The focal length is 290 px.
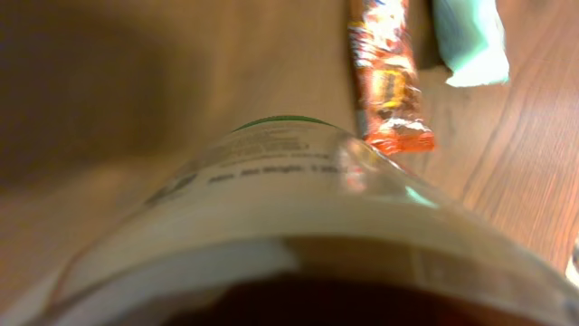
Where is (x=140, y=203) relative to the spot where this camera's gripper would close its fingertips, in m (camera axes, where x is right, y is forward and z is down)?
(-0.080, 0.065, -0.012)

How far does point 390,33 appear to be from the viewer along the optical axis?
0.21 meters

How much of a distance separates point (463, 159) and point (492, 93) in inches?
3.01

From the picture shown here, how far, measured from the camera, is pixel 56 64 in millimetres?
143

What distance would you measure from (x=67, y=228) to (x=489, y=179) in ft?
1.11

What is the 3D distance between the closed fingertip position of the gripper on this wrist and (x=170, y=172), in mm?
101

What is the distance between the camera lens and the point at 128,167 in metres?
0.16

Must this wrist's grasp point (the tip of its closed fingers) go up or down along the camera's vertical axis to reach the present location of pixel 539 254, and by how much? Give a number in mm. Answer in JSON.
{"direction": "down", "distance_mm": 68}

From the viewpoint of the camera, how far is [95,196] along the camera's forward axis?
5.93 inches

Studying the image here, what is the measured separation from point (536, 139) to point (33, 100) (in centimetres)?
43.3

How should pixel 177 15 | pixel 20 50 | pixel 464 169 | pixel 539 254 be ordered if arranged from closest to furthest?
pixel 20 50, pixel 177 15, pixel 464 169, pixel 539 254

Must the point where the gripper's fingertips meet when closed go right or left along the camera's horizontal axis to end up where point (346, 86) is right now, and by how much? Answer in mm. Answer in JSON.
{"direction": "right", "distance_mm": 43}

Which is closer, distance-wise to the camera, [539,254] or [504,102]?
[504,102]

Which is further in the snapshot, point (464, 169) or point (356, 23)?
point (464, 169)

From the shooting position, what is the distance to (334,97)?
210 mm

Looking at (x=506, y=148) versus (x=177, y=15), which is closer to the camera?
(x=177, y=15)

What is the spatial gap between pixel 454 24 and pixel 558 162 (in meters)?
0.24

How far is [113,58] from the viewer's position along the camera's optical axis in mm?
153

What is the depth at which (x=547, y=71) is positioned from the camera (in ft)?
1.06

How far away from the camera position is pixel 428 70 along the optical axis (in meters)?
0.25

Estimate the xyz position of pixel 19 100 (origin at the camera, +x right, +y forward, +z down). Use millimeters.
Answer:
(-126, 137, -29)

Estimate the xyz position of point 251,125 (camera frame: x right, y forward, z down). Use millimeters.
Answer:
(-22, 178, -22)

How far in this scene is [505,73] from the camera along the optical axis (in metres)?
0.25

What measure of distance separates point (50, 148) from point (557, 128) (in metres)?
0.47

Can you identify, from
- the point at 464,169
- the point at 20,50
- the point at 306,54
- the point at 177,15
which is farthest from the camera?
the point at 464,169

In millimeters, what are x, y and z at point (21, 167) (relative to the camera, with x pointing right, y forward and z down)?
(-126, 138, 3)
